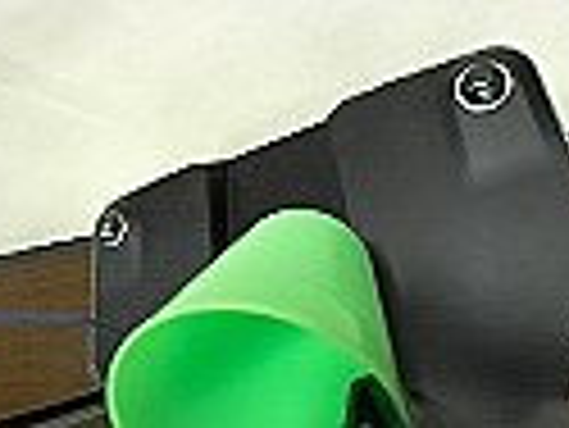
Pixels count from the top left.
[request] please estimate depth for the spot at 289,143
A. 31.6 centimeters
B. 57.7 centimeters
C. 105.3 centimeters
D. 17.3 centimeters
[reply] B.
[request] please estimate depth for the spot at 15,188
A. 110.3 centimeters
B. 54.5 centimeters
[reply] A.
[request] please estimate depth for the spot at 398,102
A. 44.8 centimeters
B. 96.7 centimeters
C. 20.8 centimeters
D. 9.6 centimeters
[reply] A.
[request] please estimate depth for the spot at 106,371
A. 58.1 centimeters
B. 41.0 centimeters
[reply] A.
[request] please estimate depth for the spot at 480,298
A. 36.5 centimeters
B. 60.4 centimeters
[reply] A.
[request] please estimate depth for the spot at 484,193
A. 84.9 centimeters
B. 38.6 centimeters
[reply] B.
